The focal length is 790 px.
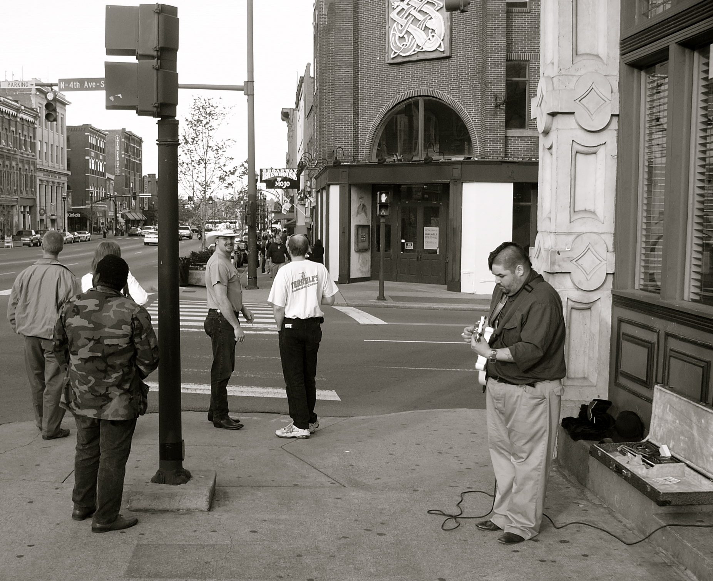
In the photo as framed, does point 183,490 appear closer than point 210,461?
Yes

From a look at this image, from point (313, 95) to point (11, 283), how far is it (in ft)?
78.8

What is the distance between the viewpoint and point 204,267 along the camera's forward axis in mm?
26391

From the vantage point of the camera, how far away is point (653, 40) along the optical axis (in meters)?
5.77

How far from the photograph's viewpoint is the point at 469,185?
2539cm

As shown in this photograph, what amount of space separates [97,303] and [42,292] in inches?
99.6

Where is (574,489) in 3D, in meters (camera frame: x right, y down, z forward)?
(1.60, 1.46, 5.77)

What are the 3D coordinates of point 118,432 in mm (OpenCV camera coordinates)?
(-1440, 859, 4766)

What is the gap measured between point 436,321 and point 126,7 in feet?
42.7

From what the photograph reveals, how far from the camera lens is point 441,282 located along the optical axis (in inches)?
1081

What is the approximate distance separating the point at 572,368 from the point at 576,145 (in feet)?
5.94

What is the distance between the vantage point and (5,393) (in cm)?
918

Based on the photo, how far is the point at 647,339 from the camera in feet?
18.9

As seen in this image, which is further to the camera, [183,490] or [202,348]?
[202,348]

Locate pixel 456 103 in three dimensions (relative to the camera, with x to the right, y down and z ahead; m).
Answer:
(3.28, -6.17, 25.94)

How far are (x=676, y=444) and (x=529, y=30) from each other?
22740 millimetres

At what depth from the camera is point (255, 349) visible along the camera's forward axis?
12789 mm

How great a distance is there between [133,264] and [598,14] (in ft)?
120

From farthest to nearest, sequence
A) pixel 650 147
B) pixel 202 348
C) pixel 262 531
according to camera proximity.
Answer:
pixel 202 348 → pixel 650 147 → pixel 262 531

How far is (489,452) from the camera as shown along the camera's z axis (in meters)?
6.93

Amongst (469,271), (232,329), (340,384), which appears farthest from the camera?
(469,271)

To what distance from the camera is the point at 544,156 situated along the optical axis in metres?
6.68
